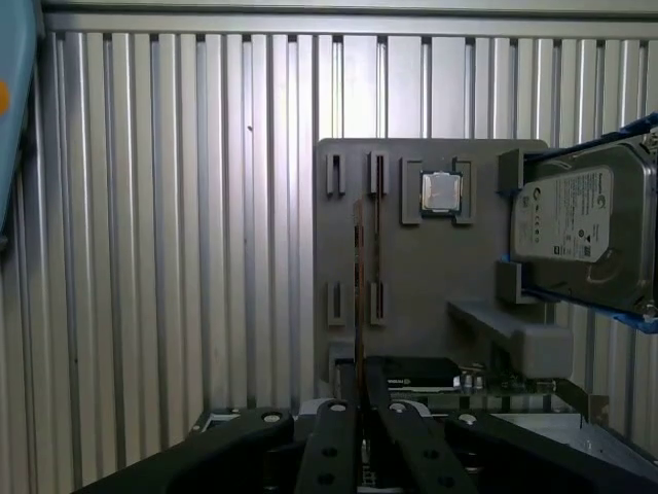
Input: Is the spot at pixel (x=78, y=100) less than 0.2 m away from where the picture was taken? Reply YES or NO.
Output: NO
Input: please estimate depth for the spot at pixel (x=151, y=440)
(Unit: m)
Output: about 0.368 m
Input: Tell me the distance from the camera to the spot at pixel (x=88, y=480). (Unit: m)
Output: about 0.369 m
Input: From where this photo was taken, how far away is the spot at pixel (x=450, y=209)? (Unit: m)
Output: about 0.345 m
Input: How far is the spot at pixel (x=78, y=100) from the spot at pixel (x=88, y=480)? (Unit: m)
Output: about 0.341 m
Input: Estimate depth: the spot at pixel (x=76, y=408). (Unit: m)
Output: about 0.366 m
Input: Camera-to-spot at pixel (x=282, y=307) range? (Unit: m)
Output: about 0.364 m
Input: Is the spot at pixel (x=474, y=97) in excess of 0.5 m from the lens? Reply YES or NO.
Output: NO
